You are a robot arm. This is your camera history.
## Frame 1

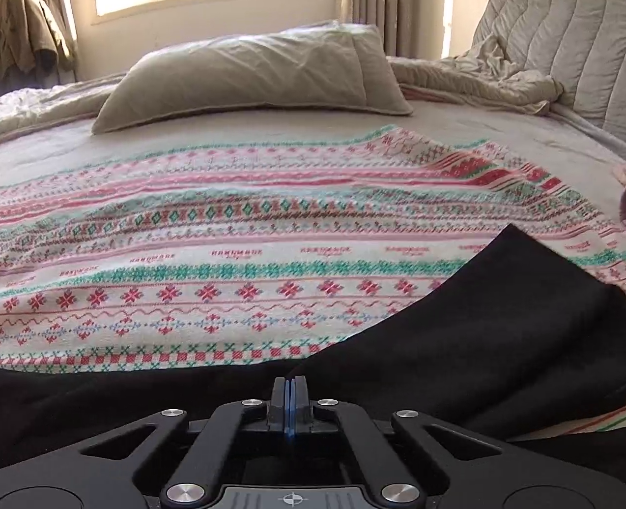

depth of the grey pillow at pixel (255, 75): 25.8 inches
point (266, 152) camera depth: 18.8 inches
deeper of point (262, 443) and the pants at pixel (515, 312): the pants at pixel (515, 312)
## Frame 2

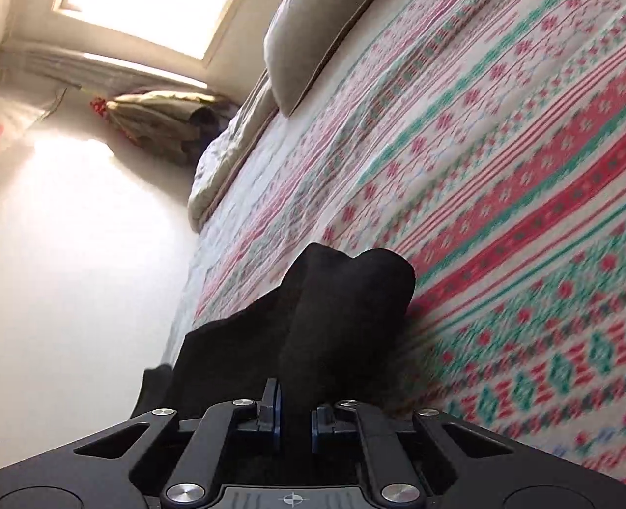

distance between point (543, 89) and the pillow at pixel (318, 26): 24.7 inches
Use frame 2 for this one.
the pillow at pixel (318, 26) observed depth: 25.7 inches
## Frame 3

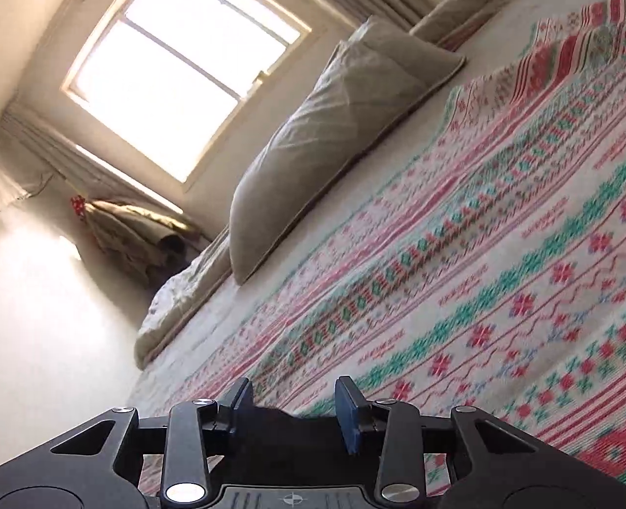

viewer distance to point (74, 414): 53.6 inches
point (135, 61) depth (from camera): 82.4 inches
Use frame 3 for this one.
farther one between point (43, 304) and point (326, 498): point (43, 304)
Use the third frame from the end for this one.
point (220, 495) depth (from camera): 2.0 inches
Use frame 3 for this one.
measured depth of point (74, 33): 73.1 inches
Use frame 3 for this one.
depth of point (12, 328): 54.8 inches
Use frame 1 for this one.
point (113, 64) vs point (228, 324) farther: point (113, 64)
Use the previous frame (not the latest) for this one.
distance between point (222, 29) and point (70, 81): 45.5 inches
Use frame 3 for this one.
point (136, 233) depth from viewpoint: 84.0 inches
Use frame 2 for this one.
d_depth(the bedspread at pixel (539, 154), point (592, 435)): 2.7 inches
